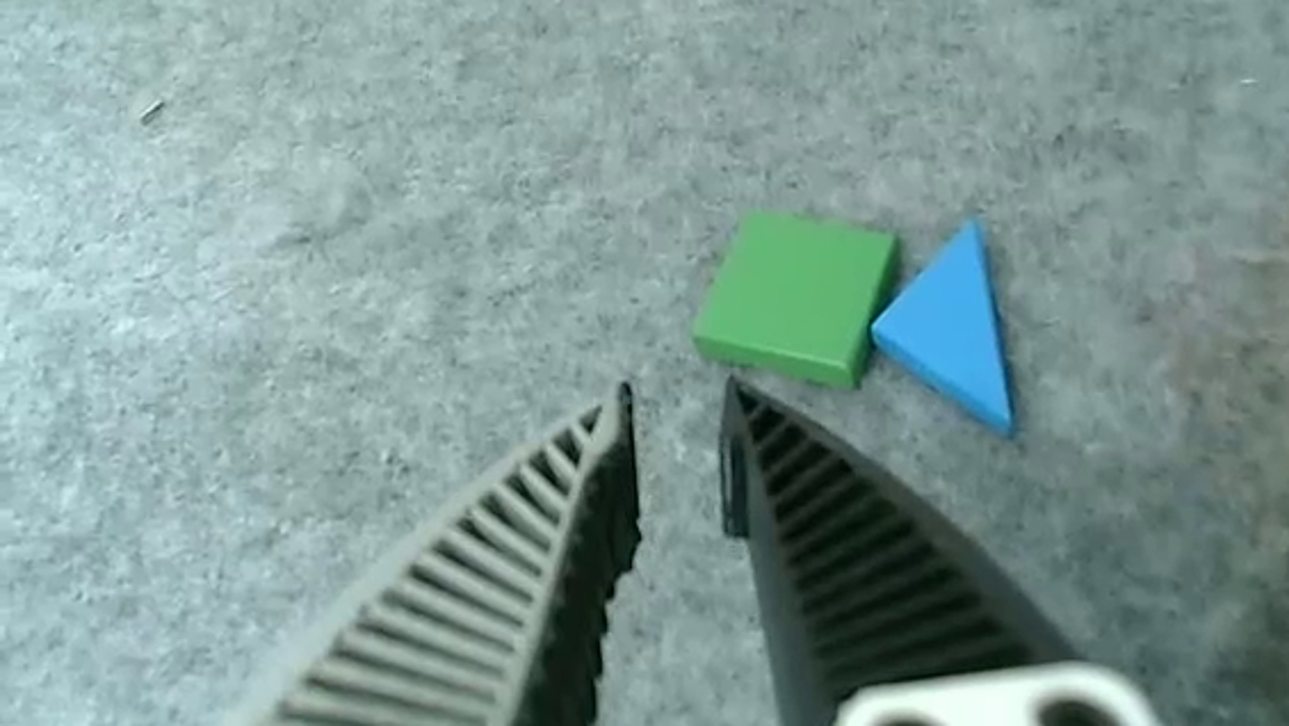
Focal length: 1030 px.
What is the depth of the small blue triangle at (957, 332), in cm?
18.4
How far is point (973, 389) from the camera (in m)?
0.179
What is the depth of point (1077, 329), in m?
0.193
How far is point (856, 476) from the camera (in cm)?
10.9
